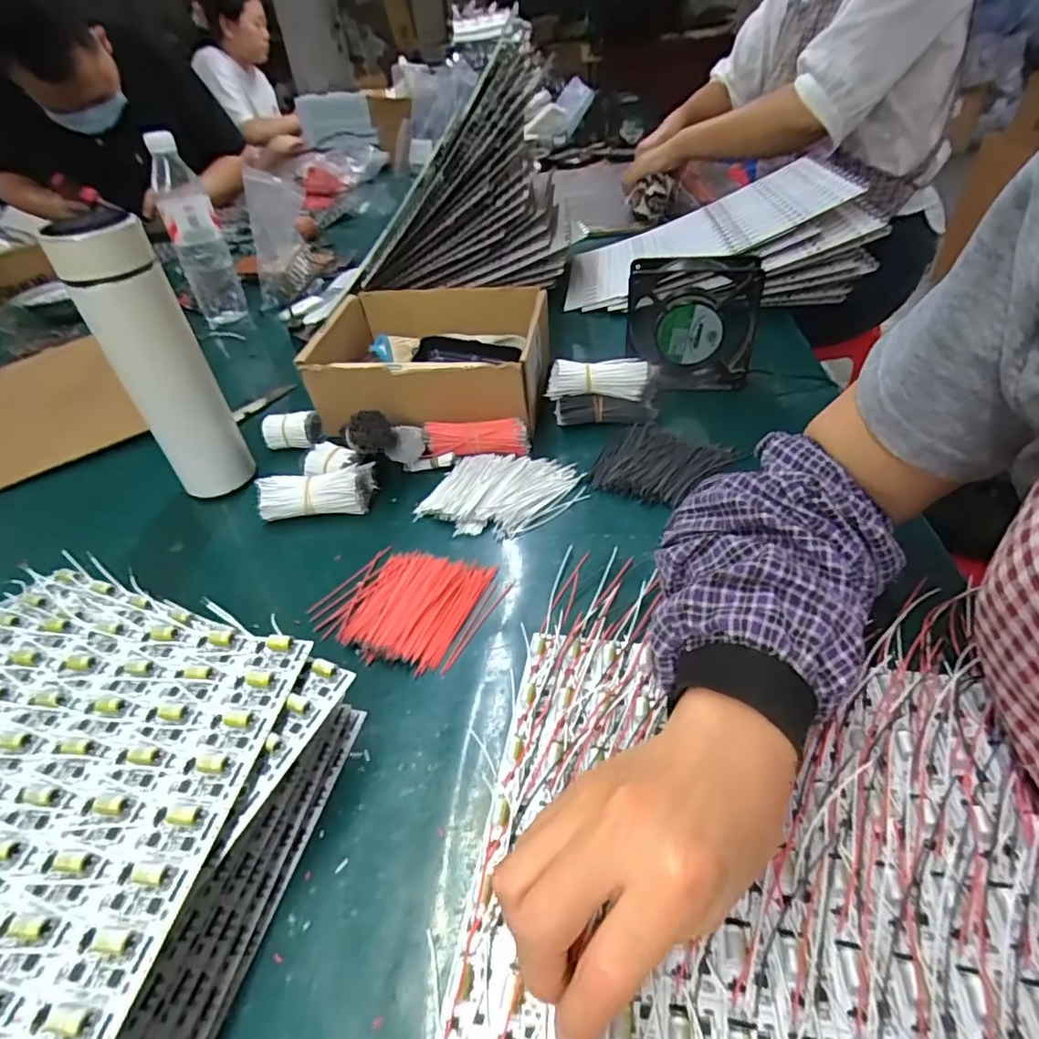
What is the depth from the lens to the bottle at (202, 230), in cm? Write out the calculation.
Edges: (154, 131), (233, 324)
Physical size across the line of sight ≈ 31.2 cm
Apparent size = √((233 - 154)² + (324 - 131)²) = 209 px
Focal length ≈ 580 px
Distance from the camera = focal length · physical size / apparent size = 580 · 31.2 / 209 = 86.6 cm
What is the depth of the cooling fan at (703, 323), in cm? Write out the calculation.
Edges: (626, 324), (757, 324)
Physical size across the line of sight ≈ 12.8 cm
Apparent size = 757 - 626 = 131 px
Distance from the camera = focal length · physical size / apparent size = 580 · 12.8 / 131 = 56.7 cm
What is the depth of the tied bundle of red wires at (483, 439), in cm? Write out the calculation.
Edges: (426, 437), (528, 436)
Physical size across the line of sight ≈ 9.5 cm
Apparent size = √((528 - 426)² + (437 - 436)²) = 102 px
Distance from the camera = focal length · physical size / apparent size = 580 · 9.5 / 102 = 54.0 cm
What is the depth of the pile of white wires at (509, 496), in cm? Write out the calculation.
Edges: (430, 492), (578, 500)
Physical size across the line of sight ≈ 12.8 cm
Apparent size = √((578 - 430)² + (500 - 492)²) = 148 px
Distance from the camera = focal length · physical size / apparent size = 580 · 12.8 / 148 = 50.2 cm
